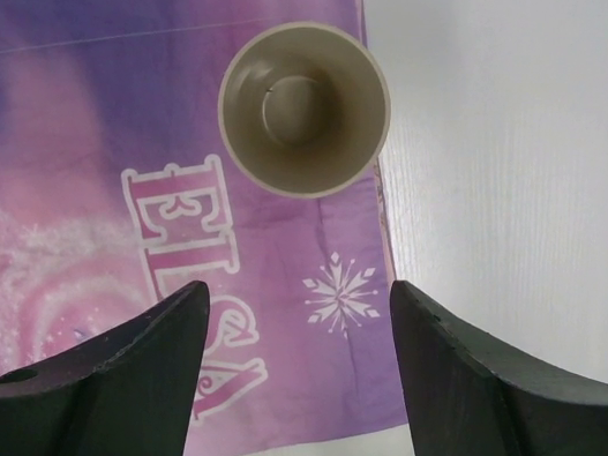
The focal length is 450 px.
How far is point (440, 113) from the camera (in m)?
0.358
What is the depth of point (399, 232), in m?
0.380
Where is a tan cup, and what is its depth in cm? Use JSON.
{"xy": [305, 112], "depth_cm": 34.9}
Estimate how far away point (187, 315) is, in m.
0.120
